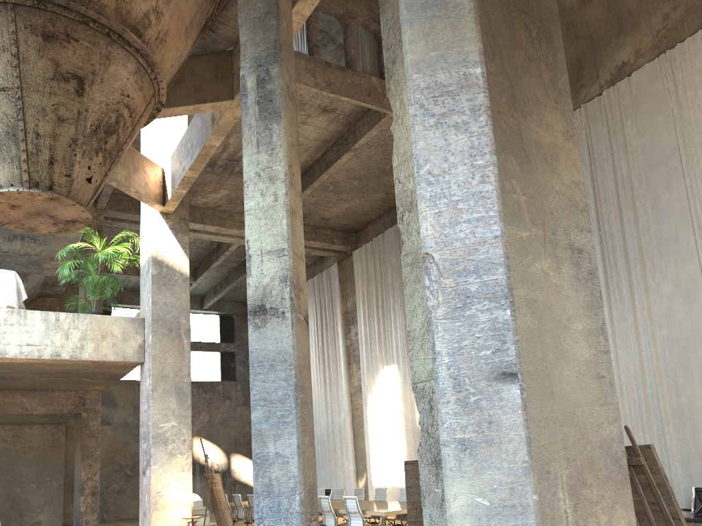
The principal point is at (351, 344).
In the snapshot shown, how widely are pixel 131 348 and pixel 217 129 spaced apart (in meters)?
3.76

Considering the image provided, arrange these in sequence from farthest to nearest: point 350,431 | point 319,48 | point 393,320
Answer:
1. point 350,431
2. point 393,320
3. point 319,48

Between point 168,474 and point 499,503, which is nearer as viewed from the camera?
point 499,503

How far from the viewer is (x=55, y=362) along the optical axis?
29.5 feet

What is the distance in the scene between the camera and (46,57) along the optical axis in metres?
4.34

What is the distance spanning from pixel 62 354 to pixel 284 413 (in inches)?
249

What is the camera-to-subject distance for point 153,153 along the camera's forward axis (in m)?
9.76

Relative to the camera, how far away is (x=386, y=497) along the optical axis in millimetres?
12616

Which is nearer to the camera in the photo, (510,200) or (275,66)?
(510,200)

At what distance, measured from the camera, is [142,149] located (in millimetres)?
10307

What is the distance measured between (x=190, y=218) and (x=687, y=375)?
44.3 ft

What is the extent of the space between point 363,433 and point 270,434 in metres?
16.2

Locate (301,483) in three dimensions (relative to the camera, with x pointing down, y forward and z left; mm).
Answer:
(849, 3681, 299)

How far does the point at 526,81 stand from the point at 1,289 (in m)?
8.38

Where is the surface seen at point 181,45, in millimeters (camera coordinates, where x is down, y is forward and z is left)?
(-2661, 5360, 1510)

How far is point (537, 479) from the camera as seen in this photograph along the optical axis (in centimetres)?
320

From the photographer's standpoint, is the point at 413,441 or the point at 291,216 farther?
the point at 413,441

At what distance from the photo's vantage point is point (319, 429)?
22.0 metres

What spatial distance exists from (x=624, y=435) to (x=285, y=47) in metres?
9.90

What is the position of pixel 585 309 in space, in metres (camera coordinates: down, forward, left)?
(-0.22, 3.70, -1.44)

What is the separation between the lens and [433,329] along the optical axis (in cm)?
231

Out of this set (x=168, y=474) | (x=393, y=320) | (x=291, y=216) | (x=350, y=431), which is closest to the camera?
(x=291, y=216)

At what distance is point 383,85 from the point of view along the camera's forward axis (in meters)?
12.7
